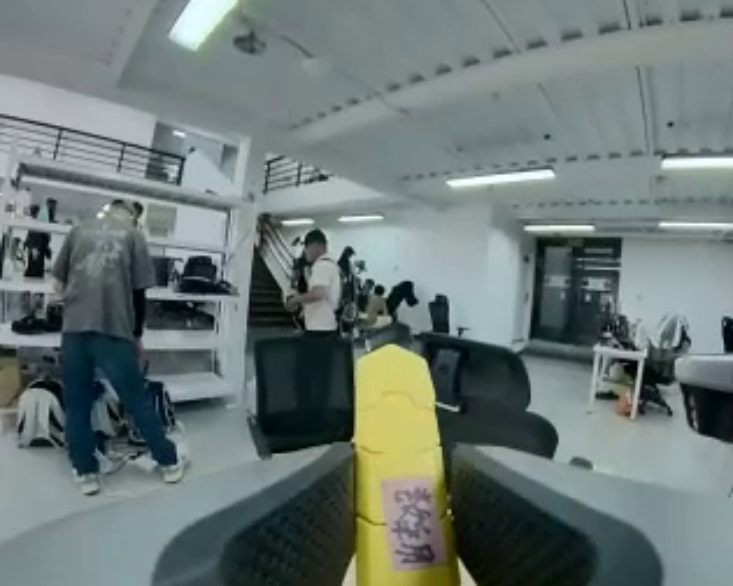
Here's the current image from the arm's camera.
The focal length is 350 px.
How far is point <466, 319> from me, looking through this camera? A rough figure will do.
roughly 5.1 m
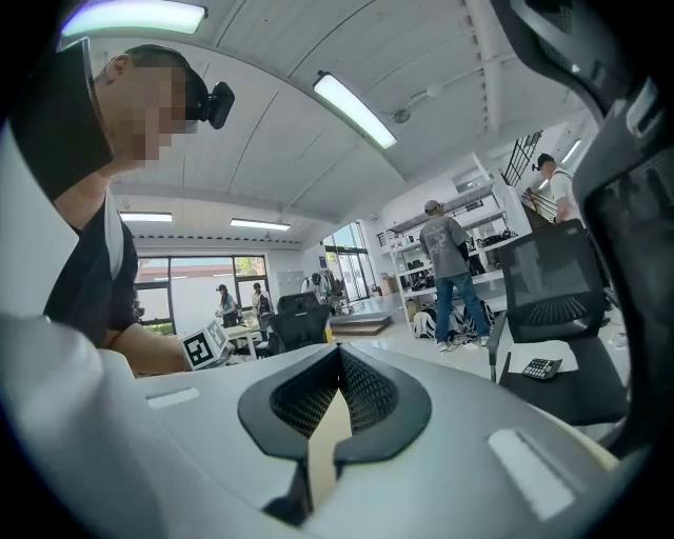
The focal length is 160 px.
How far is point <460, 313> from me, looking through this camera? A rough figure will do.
roughly 1.8 m
